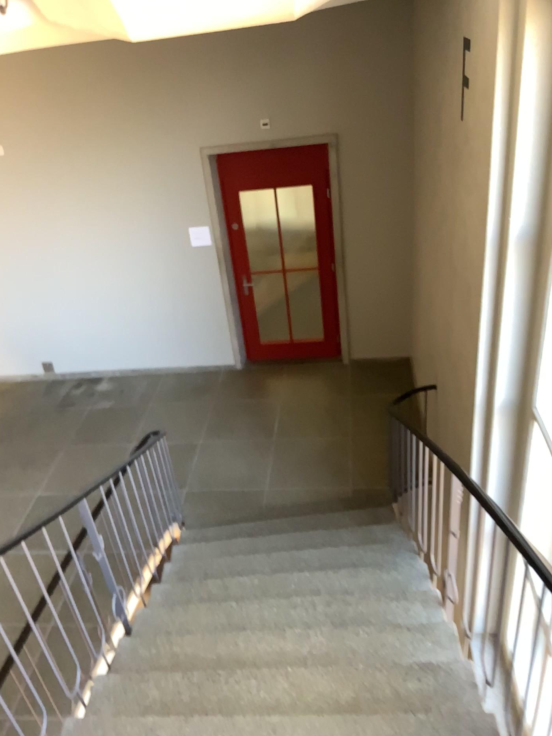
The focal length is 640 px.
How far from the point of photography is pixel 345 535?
4.24m

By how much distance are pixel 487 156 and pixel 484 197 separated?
0.62 ft

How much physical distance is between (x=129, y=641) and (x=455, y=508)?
197 centimetres

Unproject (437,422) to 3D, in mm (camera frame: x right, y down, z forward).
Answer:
(1063, 361, 4199)

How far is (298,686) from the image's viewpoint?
8.54 ft

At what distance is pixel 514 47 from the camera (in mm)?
2410

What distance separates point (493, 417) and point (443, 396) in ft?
2.19

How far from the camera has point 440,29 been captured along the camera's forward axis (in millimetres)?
3901

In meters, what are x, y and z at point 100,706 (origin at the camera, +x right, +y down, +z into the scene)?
(-0.70, 1.34, 2.54)

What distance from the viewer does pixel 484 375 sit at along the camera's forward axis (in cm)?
323

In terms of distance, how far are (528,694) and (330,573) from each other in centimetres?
114

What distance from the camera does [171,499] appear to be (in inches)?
173

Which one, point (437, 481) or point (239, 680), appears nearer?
point (239, 680)

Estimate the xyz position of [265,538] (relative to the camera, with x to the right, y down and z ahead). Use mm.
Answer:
(-70, 1157, 4338)

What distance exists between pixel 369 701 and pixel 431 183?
3509mm

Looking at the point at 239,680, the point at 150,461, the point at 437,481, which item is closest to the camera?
the point at 239,680

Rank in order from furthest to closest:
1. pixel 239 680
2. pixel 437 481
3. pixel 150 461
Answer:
pixel 150 461, pixel 437 481, pixel 239 680

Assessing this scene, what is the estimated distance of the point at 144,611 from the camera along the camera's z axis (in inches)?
132

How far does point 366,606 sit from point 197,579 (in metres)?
1.07

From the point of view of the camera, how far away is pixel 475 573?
385 cm

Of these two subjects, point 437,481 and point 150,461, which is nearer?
point 437,481

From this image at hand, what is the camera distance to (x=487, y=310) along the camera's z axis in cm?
306
